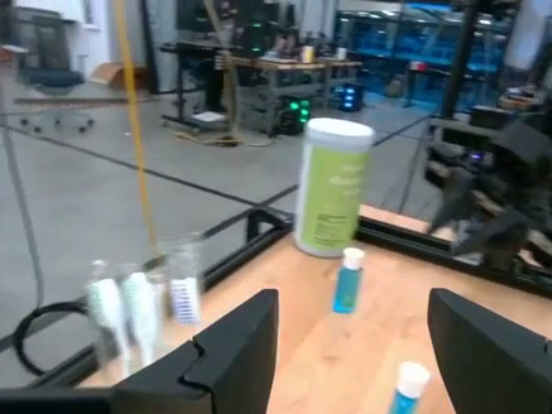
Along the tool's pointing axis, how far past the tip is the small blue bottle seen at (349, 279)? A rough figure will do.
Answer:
Projected onto the approach axis, the distance from the fingertips to the small blue bottle seen at (349, 279) comes to 15 in.
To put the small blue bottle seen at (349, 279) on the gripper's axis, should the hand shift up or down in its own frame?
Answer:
In the gripper's frame, pointing straight at the small blue bottle seen at (349, 279) requires the gripper to move down.
